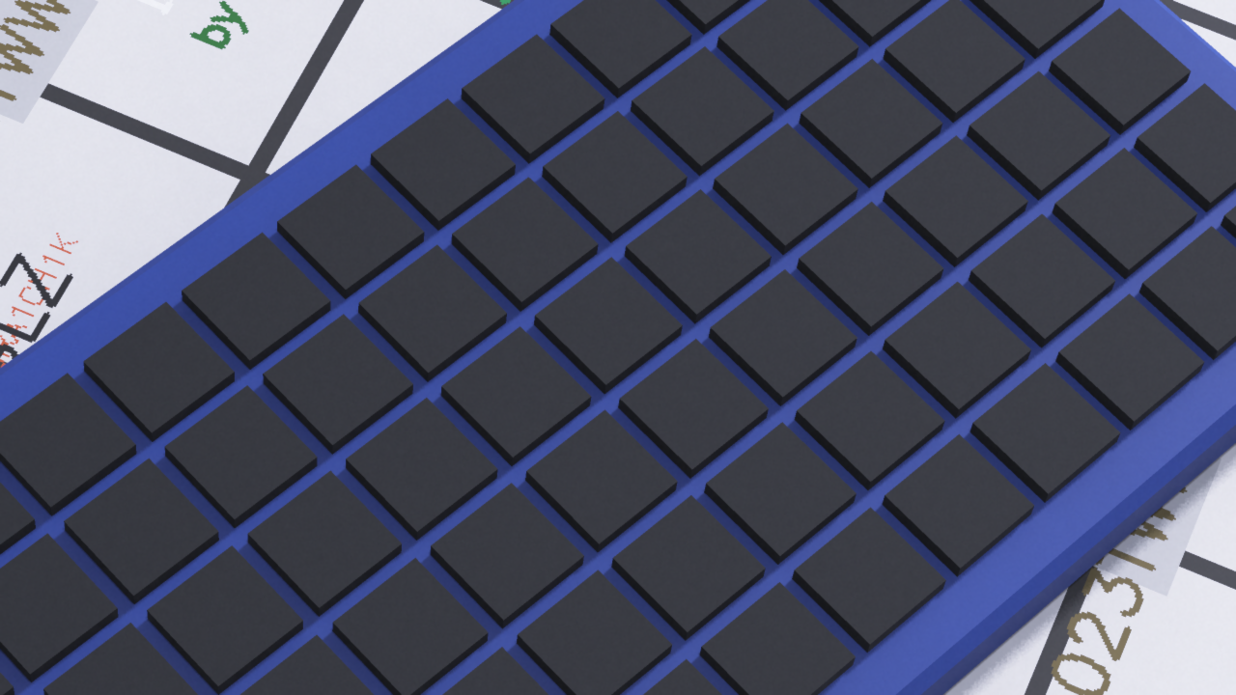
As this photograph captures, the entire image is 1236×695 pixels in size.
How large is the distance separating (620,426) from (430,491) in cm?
3.1

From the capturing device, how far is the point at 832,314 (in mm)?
585

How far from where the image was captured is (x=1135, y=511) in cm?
57.4

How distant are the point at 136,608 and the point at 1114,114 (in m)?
0.175

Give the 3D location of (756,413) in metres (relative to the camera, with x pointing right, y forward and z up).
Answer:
(0.021, 0.572, -0.010)

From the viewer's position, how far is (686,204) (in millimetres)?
589

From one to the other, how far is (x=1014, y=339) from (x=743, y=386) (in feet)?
0.142

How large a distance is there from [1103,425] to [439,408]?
0.101 metres

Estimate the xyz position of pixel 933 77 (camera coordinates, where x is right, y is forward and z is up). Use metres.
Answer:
(0.050, 0.604, 0.043)

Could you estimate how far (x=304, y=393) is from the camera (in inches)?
22.34

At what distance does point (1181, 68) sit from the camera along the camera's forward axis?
1.998ft

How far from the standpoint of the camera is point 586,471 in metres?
0.565

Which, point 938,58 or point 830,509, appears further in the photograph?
point 938,58

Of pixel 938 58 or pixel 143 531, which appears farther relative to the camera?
pixel 938 58

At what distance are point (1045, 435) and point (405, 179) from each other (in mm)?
106

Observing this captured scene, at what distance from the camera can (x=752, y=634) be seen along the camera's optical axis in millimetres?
553

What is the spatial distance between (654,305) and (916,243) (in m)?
0.043

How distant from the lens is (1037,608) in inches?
22.56

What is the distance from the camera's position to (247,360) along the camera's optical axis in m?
0.570

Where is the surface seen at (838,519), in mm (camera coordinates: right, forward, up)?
(33, 567, -26)
